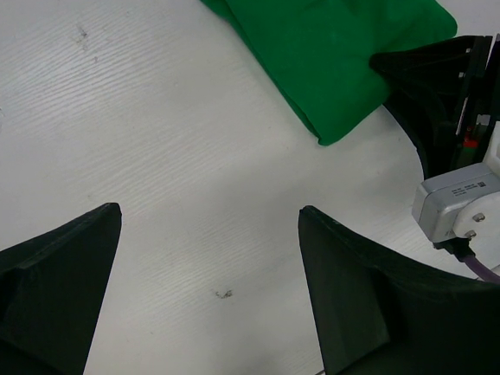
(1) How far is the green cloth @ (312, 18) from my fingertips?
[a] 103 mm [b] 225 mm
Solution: b
